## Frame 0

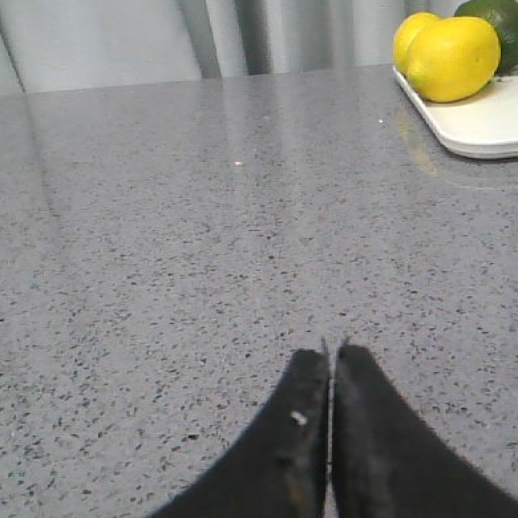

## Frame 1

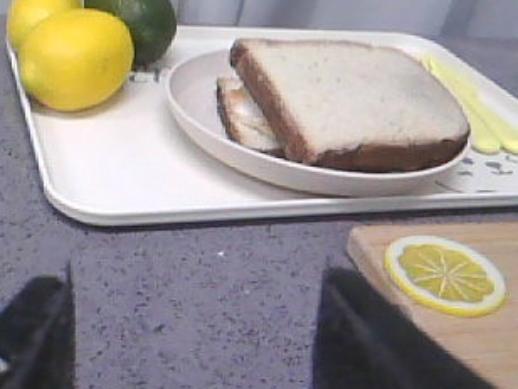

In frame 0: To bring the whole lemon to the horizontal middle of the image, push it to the left.
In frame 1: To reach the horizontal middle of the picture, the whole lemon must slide right.
